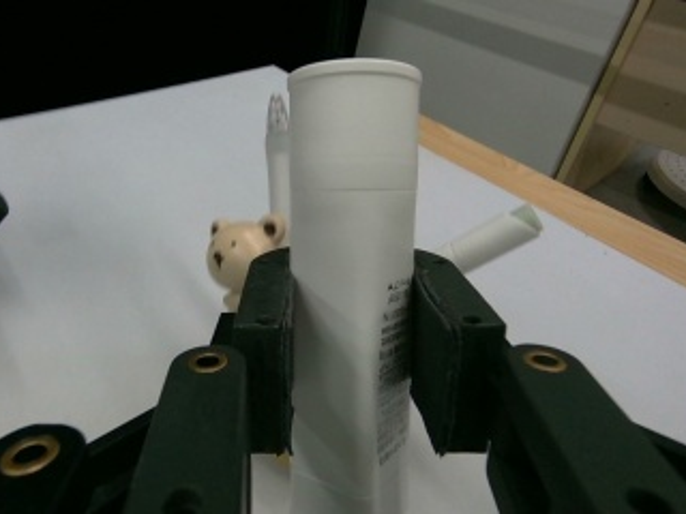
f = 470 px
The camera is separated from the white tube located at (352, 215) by 7.5 centimetres.
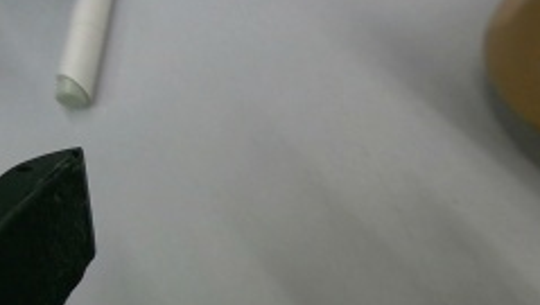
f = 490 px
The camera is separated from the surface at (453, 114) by 14.7 centimetres.
